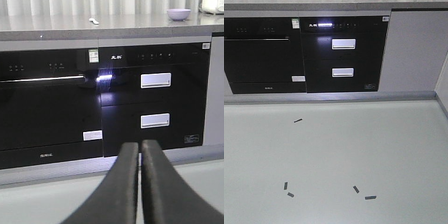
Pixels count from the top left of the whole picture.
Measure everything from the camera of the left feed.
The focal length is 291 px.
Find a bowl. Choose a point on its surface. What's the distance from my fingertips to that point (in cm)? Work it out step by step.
Where the fingertips would meet: pixel (138, 159), depth: about 12.0 cm
Bowl: pixel (179, 14), depth: about 156.9 cm
Ahead = object depth - fingertip depth = 156.9 - 12.0 = 144.9 cm
Right of the fingertips: about 21.8 cm
Down from the fingertips: about -42.1 cm
Straight-line distance = sqrt(ahead^2 + right^2 + down^2) = sqrt(144.9^2 + 21.8^2 + (-42.1)^2) = 152.5 cm
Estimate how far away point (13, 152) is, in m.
1.467
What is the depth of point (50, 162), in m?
1.540
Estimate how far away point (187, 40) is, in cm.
147.0
